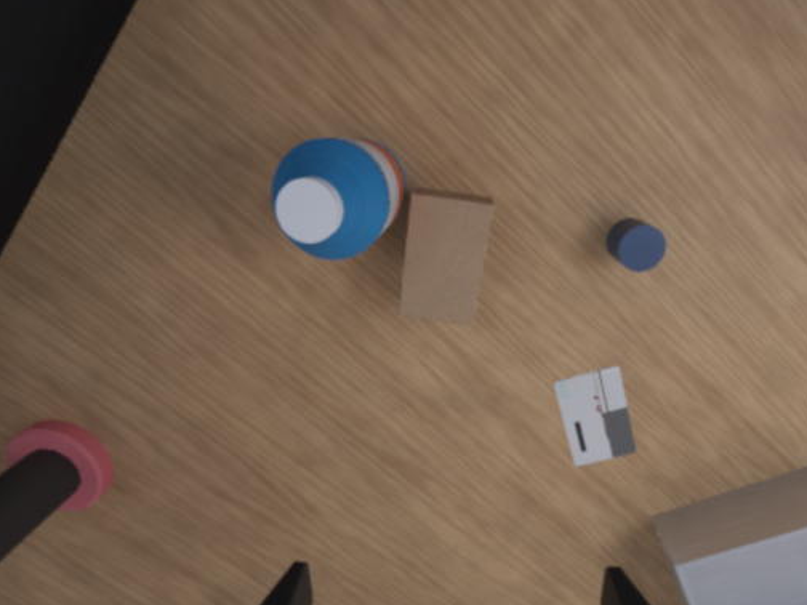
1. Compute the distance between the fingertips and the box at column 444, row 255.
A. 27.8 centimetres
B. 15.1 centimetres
A. 27.8 centimetres
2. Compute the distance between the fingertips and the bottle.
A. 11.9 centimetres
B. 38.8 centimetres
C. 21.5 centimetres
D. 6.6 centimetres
C. 21.5 centimetres
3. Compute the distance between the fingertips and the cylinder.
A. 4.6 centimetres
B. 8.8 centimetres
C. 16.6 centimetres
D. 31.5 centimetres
D. 31.5 centimetres
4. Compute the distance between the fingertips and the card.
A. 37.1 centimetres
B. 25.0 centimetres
A. 37.1 centimetres
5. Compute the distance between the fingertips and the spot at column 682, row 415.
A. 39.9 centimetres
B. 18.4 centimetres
A. 39.9 centimetres
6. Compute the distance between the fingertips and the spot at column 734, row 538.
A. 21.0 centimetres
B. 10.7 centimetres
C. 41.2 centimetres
C. 41.2 centimetres
